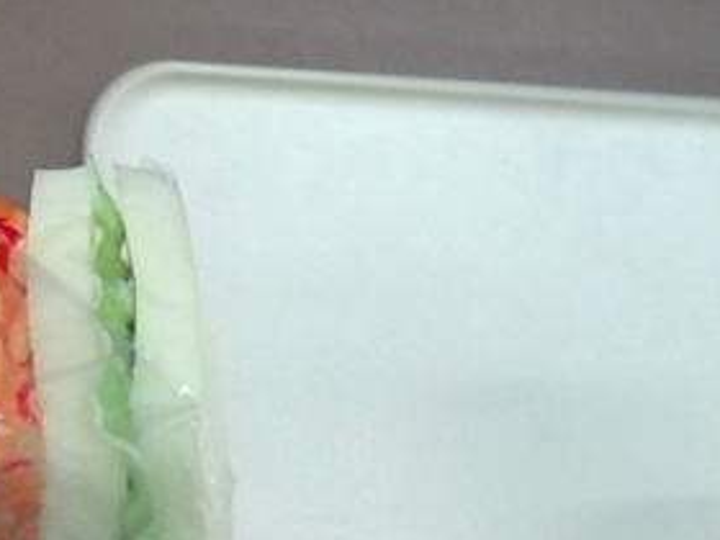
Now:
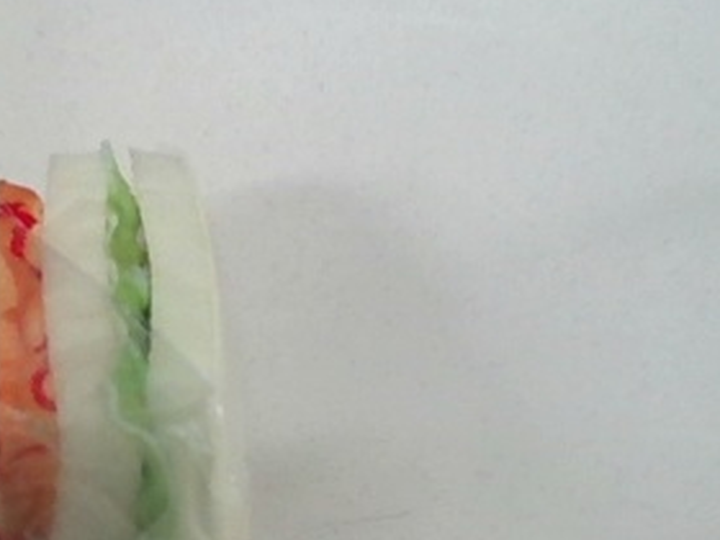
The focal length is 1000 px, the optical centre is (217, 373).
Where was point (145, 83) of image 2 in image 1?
[259, 238]
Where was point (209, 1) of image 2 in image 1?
[307, 202]
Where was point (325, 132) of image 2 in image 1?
[354, 290]
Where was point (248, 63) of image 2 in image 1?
[320, 241]
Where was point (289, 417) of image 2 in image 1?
[294, 448]
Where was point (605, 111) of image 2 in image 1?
[510, 317]
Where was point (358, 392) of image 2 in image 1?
[338, 443]
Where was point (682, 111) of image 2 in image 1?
[552, 327]
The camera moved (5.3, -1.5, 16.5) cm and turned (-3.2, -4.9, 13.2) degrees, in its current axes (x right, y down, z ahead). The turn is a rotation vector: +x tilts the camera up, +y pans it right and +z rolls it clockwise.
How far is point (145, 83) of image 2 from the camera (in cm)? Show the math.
Match in image 1: (259, 238)
Lens distortion: small
With the camera's turn undone = (259, 238) rotated by (3.2, 4.9, -13.2) degrees = (306, 164)
Shift in x = 306 - 145 = 161 px
Pixels from centre = 306 - 217 = 89 px
Depth = (focal length * move right - pixels from centre * move ahead) / shift = (1000 * 5.3 - 89 * 16.5) / 161 = (5300 - 1468.5) / 161 = 3831.5 / 161 = 23.8 cm
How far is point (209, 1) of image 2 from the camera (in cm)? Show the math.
Match in image 1: (307, 202)
Lens distortion: small
With the camera's turn undone = (307, 202) rotated by (3.2, 4.9, -13.2) degrees = (346, 116)
Shift in x = 346 - 209 = 137 px
Pixels from centre = 346 - 217 = 129 px
Depth = (focal length * move right - pixels from centre * move ahead) / shift = (1000 * 5.3 - 129 * 16.5) / 137 = (5300 - 2128.5) / 137 = 3171.5 / 137 = 23.1 cm
